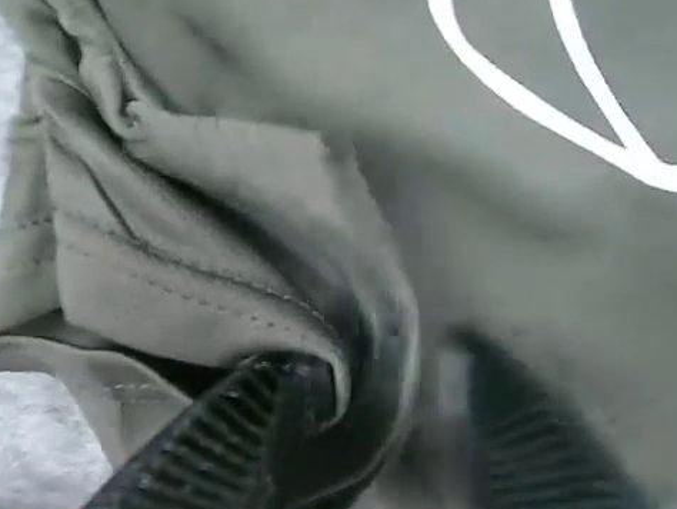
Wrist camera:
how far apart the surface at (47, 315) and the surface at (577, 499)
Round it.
approx. 12 cm

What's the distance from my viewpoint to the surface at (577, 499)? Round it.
approx. 8 cm

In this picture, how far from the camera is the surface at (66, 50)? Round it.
approx. 13 cm

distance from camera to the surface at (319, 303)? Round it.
approx. 13 cm

